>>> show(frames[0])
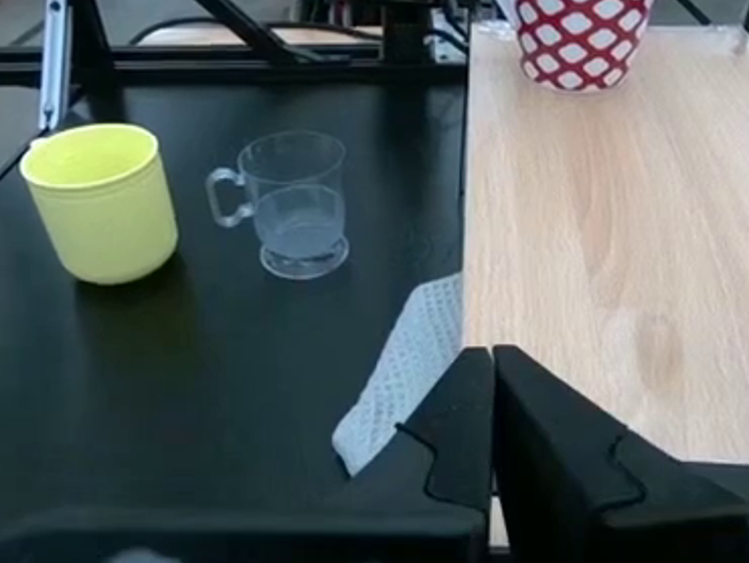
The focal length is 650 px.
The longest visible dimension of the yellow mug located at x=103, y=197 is 0.118 meters.
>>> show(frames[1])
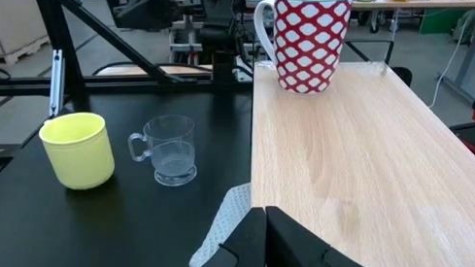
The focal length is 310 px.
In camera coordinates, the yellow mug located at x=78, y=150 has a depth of 0.421 meters.
